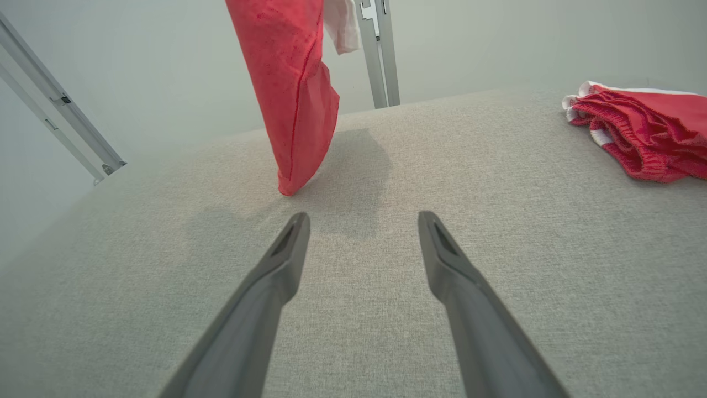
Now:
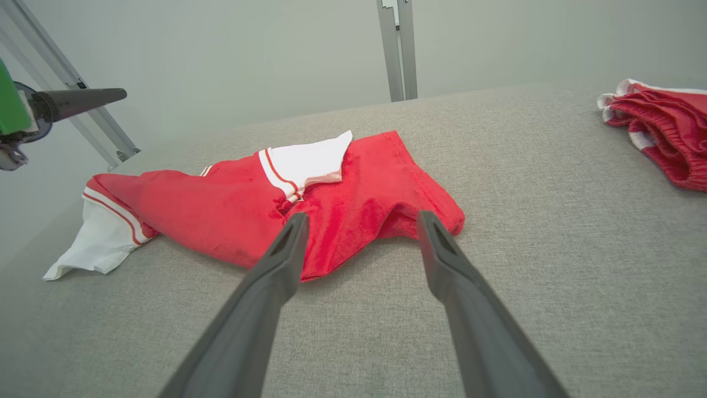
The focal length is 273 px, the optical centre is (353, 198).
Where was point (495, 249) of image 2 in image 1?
[466, 241]
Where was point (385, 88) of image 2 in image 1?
[368, 96]
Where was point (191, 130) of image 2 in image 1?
[178, 141]
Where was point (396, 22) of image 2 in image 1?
[377, 32]
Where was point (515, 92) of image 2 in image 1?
[488, 97]
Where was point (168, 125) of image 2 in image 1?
[154, 137]
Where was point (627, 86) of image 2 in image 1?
[588, 88]
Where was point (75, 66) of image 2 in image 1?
[58, 80]
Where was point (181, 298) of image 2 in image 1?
[170, 302]
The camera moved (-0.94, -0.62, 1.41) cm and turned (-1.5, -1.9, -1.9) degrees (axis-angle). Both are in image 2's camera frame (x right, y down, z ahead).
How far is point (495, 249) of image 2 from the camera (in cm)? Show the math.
Match in image 1: (466, 241)
Lens distortion: small
With the camera's turn undone = (466, 241) rotated by (1.5, 1.9, 1.9) degrees = (475, 238)
Disparity in x = 475 - 495 = -20 px
Pixels from centre = 475 - 353 = 122 px
Depth = (focal length * move right - pixels from centre * move ahead) / disparity = (273 * (-0.94) - 122 * 1.41) / (-20) = (-256.62 - 172.02) / (-20) = -428.64 / (-20) = 21.4 cm
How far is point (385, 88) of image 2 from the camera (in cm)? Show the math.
Match in image 1: (368, 96)
Lens distortion: small
With the camera's turn undone = (368, 96) rotated by (1.5, 1.9, 1.9) degrees = (381, 88)
Disparity in x = 381 - 385 = -4 px, too small to triangulate
Estimated depth ≈ 75.1 cm
